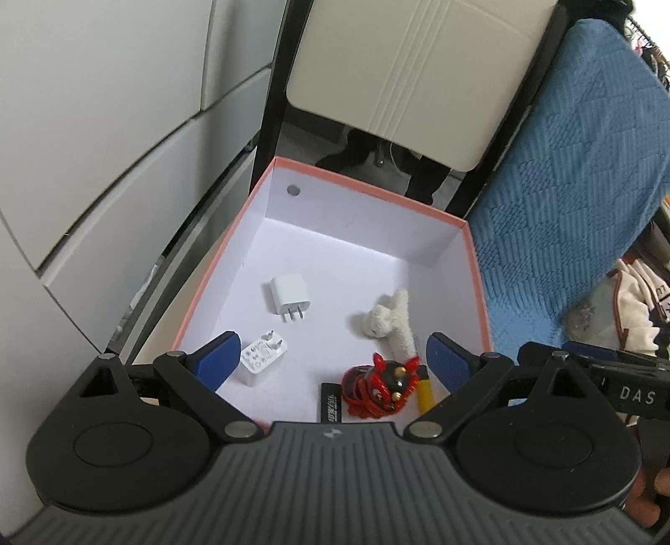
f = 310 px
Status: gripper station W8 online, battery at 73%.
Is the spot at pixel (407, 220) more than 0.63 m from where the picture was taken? nope
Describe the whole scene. A black gripper with two blue-tipped fingers is held over an open white box with a pinkish-orange rim. Inside are two white power adapters, a small white fuzzy toy, a shiny red and black figure, and a couple of other small items. White drawers stand on the left, and a blue textured fabric is on the right.
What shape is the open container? Rectangular box
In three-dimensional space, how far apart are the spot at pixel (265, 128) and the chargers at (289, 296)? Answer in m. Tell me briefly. Roughly 0.278 m in a straight line.
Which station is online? W8
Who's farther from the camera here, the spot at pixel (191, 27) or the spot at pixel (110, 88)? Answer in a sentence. The spot at pixel (191, 27) sits farther back.
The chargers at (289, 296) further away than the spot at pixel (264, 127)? nope
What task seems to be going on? Picking up or sorting small items
